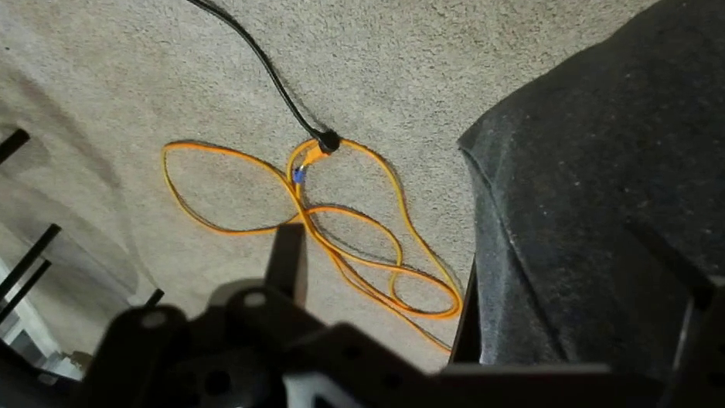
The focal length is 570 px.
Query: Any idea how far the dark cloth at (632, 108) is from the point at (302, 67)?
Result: About 660 mm
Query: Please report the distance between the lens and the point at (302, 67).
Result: About 860 mm
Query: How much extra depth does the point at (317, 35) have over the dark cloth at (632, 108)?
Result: About 541 mm
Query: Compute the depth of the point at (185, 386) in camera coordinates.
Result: About 110 mm
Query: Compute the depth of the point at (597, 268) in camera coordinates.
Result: About 217 mm
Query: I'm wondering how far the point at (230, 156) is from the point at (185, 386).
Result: About 1056 mm
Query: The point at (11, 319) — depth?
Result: About 3255 mm
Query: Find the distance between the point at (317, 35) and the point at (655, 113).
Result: About 614 mm
